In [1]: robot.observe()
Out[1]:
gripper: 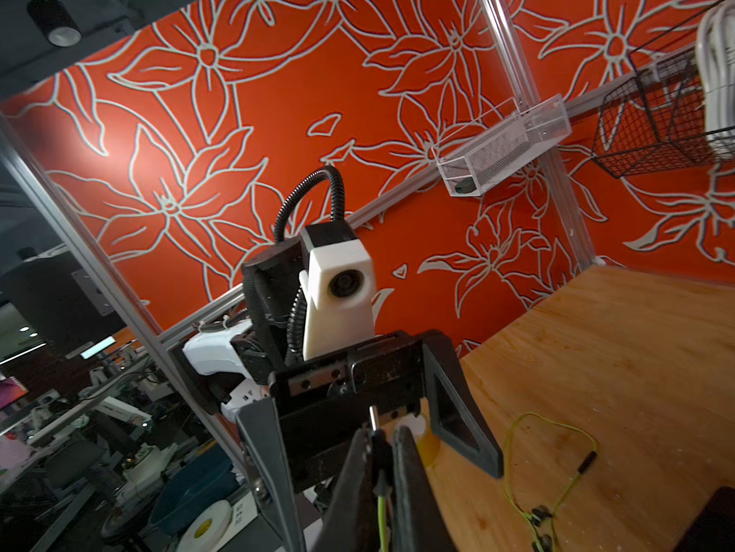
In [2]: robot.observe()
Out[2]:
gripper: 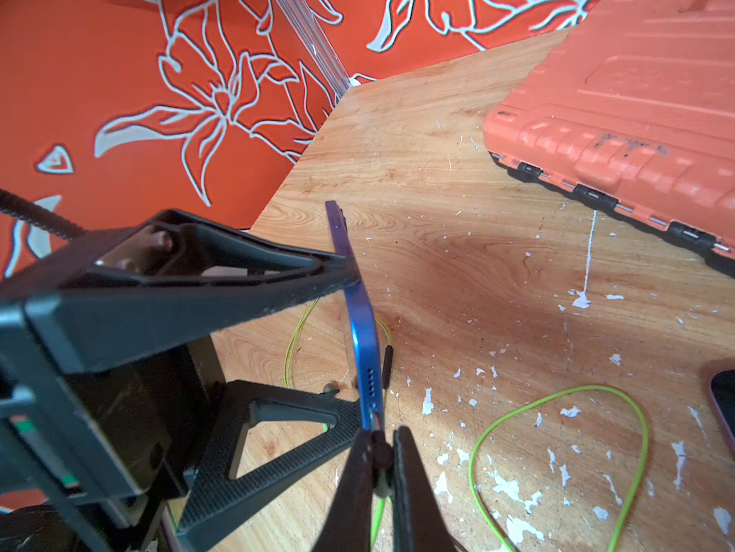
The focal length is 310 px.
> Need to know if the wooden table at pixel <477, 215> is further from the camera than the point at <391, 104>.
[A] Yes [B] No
[B]
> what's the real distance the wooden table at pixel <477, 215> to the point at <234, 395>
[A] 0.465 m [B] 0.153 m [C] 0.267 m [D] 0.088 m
[C]
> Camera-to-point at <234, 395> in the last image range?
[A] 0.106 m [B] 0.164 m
[B]
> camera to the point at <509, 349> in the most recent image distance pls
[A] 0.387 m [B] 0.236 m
[B]
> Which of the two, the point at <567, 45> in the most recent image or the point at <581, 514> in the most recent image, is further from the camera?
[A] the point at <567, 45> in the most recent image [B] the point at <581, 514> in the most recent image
[A]
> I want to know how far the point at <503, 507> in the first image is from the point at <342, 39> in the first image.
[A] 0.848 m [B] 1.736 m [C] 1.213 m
[A]
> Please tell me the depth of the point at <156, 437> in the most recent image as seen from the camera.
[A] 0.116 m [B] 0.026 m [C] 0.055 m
[A]
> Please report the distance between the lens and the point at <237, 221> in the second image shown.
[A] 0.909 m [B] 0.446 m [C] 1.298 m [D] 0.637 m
[D]
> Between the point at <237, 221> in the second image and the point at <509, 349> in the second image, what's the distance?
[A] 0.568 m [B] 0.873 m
[A]
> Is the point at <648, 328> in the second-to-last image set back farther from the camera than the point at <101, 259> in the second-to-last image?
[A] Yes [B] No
[B]
